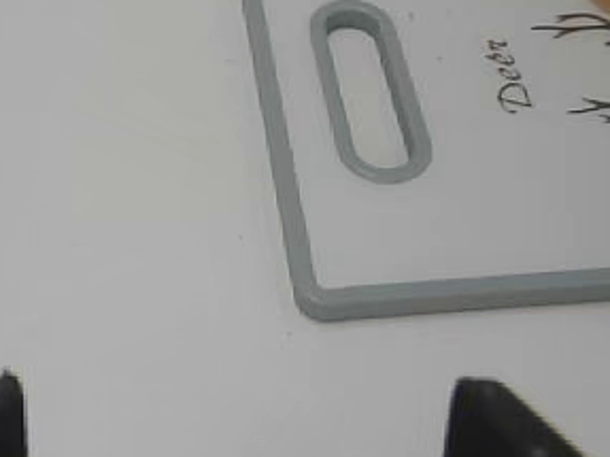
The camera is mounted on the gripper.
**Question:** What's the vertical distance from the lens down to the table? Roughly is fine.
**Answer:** 13 inches

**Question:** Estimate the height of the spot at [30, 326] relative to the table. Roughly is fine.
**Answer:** 0 inches

